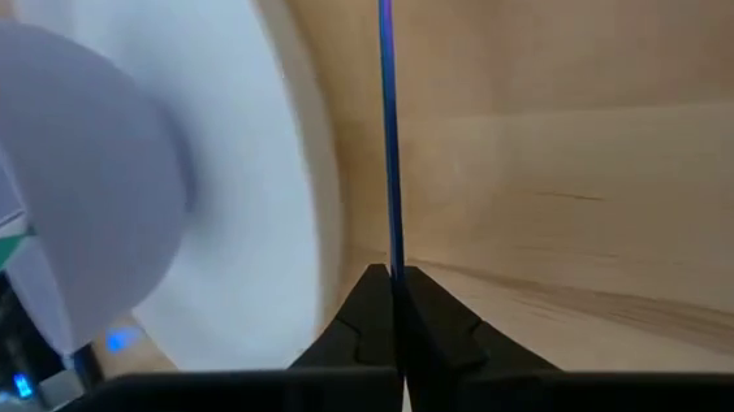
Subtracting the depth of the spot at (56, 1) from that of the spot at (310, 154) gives -0.100 meters.
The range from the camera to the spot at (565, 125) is 0.099 meters.
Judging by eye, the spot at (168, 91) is 0.208 meters from the camera.
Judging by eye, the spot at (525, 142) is 0.106 meters from the camera.
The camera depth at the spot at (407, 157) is 0.131 meters.
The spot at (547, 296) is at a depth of 0.116 meters.
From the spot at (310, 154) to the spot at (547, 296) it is 0.080 meters.
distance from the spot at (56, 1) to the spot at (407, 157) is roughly 0.232 meters
